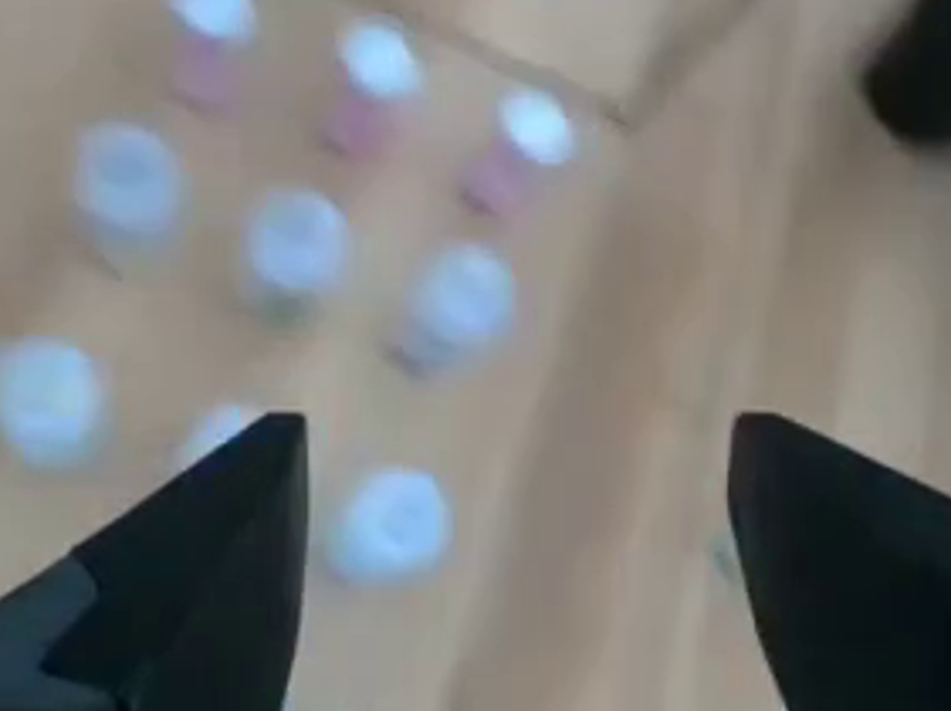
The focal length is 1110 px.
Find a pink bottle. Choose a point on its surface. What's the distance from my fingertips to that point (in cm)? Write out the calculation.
Where the fingertips would meet: pixel (501, 486), depth ≈ 10.9 cm
Pink bottle: pixel (384, 79), depth ≈ 42.8 cm
Forward = object depth − fingertip depth = 42.8 − 10.9 = 31.9 cm
Right of the fingertips ≈ -1.4 cm
Down from the fingertips ≈ -10.3 cm
Total distance = √(forward² + right² + down²) = √(31.9² + (-1.4)² + (-10.3)²) = 33.6 cm
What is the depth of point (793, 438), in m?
0.101
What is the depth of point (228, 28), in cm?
41.8
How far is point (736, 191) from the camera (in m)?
0.593
